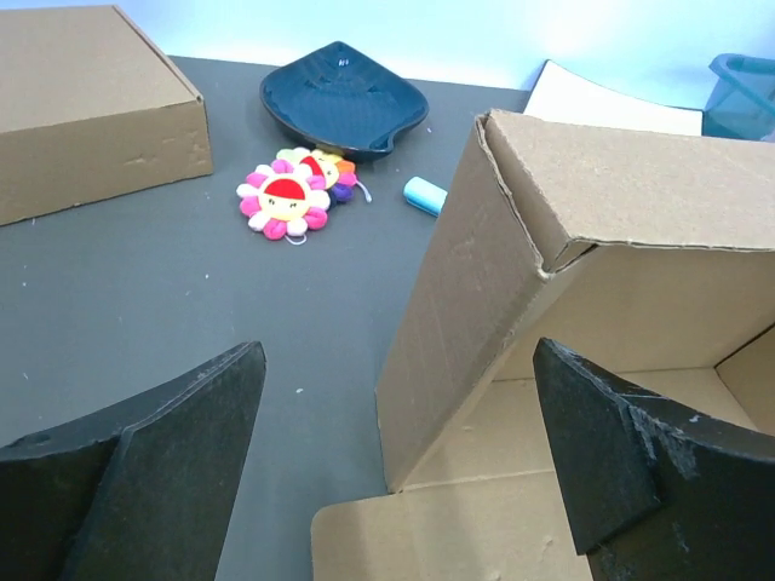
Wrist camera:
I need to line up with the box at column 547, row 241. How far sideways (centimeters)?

right: 3.7 centimeters

